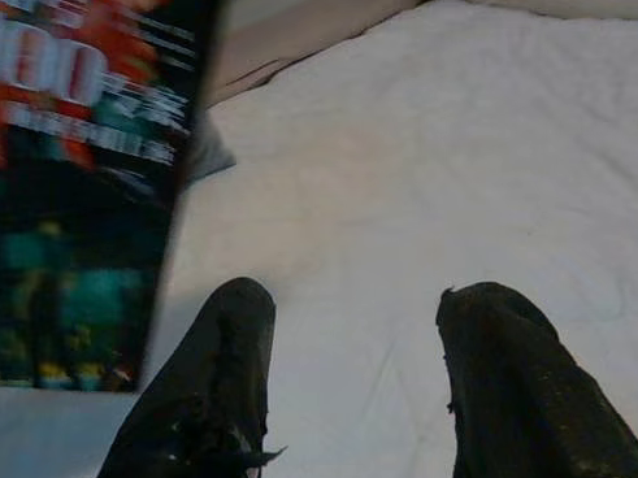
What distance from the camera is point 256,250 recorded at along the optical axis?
42.1 centimetres

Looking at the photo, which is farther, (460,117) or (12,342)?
(460,117)

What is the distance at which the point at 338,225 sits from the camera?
1.467 ft

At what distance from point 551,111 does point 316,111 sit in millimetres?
274

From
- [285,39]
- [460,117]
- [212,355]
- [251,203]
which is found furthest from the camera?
[285,39]

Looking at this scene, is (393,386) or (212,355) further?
(393,386)

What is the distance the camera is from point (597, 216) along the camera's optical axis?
44.5 cm

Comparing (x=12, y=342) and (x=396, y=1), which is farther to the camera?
(x=396, y=1)

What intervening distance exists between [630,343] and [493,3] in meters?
0.809

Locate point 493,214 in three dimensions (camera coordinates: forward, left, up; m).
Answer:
(0.453, -0.149, 0.020)

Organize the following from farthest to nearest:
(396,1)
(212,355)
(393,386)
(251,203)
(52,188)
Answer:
1. (396,1)
2. (251,203)
3. (393,386)
4. (52,188)
5. (212,355)

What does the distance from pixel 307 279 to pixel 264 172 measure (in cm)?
17.0

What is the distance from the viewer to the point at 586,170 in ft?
1.660

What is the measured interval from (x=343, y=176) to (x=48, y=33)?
0.330 metres

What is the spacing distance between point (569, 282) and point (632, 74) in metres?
0.456

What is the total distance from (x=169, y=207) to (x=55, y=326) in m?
0.076

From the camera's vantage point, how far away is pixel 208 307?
0.088m

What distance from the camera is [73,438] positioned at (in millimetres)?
289

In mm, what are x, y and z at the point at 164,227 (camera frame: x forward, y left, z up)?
(245, 72, 5)

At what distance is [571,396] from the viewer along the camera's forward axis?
0.210 ft

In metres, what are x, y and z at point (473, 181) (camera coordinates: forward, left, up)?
(0.498, -0.145, 0.054)

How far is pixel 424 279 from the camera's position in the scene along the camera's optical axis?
0.387m

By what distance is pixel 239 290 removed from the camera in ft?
0.315
